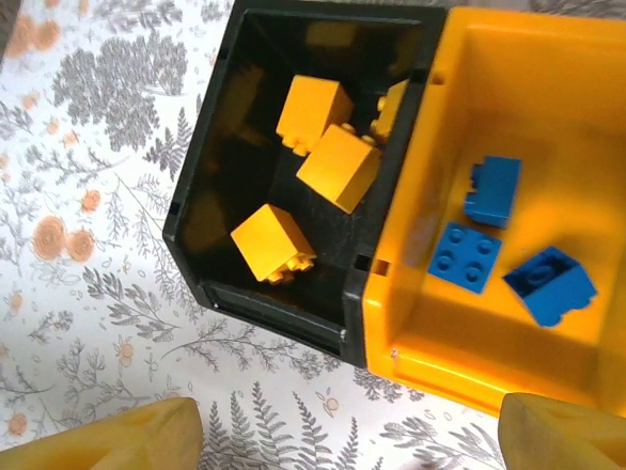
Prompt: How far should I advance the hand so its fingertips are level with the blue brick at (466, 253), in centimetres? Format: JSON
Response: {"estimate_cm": 13.6}

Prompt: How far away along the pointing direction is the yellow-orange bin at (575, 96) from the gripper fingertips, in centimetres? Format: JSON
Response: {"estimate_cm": 15.1}

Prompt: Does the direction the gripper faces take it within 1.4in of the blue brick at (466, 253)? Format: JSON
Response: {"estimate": false}

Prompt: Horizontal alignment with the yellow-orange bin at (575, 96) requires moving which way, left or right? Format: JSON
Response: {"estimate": "right"}

